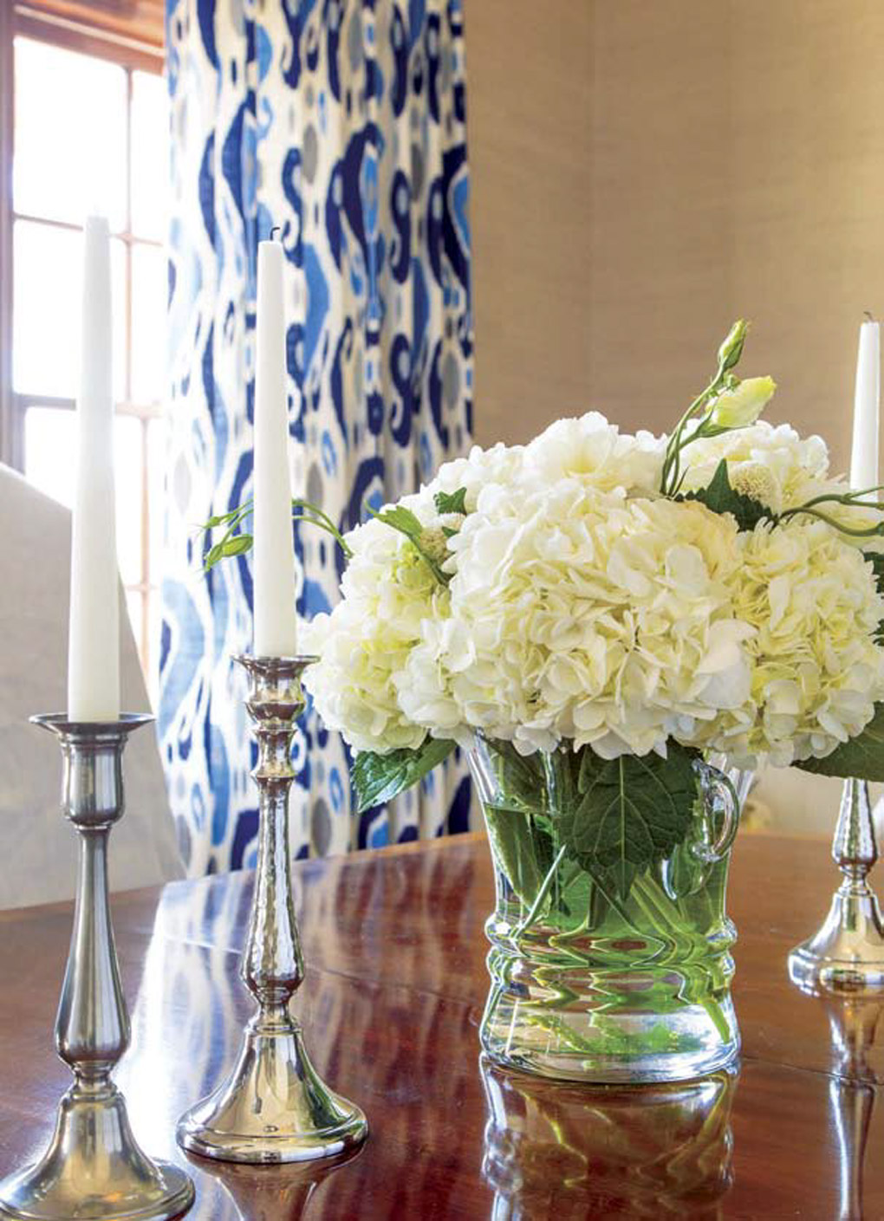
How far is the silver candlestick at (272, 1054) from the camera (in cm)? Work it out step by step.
Endpoints: (272, 659), (269, 1164)
Real size ≈ 23.1 cm
Size in the image = sqrt((272 - 269)^2 + (1164 - 659)^2) = 505 px
Focal length ≈ 1530 px
Depth = focal length * real size / size in the image = 1530 * 23.1 / 505 = 70.0 cm
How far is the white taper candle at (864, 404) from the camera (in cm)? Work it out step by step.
Endpoints: (868, 317), (864, 490)
Real size ≈ 12.6 cm
Size in the image = sqrt((868 - 864)^2 + (490 - 317)^2) = 173 px
Depth = focal length * real size / size in the image = 1530 * 12.6 / 173 = 111.4 cm
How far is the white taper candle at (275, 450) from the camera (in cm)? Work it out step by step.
Endpoints: (275, 241), (275, 658)
Real size ≈ 18.4 cm
Size in the image = 658 - 241 = 417 px
Depth = focal length * real size / size in the image = 1530 * 18.4 / 417 = 67.5 cm
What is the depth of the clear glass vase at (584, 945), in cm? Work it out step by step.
Endpoints: (573, 755), (573, 1082)
Real size ≈ 18.0 cm
Size in the image = 1082 - 755 = 327 px
Depth = focal length * real size / size in the image = 1530 * 18.0 / 327 = 84.2 cm
